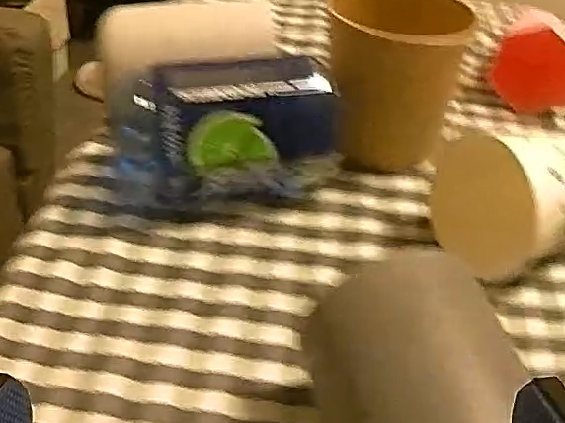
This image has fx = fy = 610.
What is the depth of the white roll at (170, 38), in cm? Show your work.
Real size ≈ 10.2 cm
Opposite edges: (102, 62), (270, 5)
Size in the image = √((270 - 102)² + (62 - 5)²) = 177 px
Distance from the camera = focal length × real size / size in the image = 610 × 10.2 / 177 = 35.2 cm
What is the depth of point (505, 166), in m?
0.248
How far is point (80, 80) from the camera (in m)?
1.321
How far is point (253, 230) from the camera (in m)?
0.299
